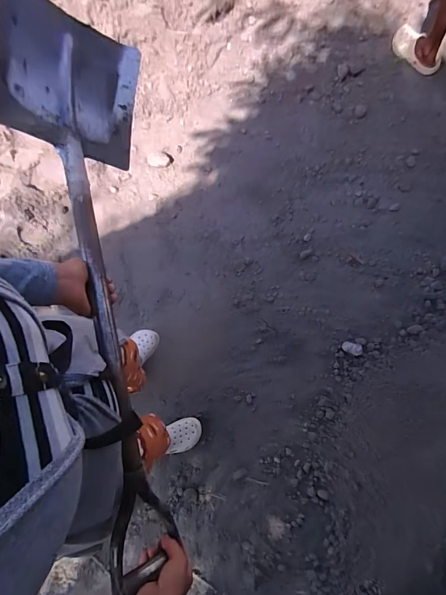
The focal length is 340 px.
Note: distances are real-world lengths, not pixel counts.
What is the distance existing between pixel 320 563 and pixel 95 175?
181.7 cm

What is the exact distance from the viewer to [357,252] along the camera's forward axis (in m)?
1.544

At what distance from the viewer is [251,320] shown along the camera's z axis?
144.7 centimetres

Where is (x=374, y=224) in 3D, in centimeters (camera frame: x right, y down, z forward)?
(70.2, -32.0, 159.4)

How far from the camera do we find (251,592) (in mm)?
1057

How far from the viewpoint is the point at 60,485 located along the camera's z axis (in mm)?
228

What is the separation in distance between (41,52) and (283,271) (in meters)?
1.095

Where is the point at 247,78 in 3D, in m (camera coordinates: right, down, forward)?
(0.137, -1.112, 1.922)

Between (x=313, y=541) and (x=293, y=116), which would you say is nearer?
(x=313, y=541)

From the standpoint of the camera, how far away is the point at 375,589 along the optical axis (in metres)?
0.992

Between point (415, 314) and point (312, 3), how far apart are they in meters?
1.684

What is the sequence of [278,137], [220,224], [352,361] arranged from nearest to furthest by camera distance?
[352,361] < [220,224] < [278,137]

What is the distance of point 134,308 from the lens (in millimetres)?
1426

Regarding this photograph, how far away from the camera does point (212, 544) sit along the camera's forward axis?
44.29 inches

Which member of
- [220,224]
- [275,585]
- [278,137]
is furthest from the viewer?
[278,137]

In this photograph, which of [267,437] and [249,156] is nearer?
[267,437]

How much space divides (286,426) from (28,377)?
46.97 inches

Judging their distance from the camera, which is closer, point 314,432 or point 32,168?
point 314,432

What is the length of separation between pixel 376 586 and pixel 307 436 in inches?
20.16

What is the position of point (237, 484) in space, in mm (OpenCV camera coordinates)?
(55, 701, 1194)

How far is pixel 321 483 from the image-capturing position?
117.9 cm

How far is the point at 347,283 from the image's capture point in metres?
1.507

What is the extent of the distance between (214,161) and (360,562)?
69.07 inches
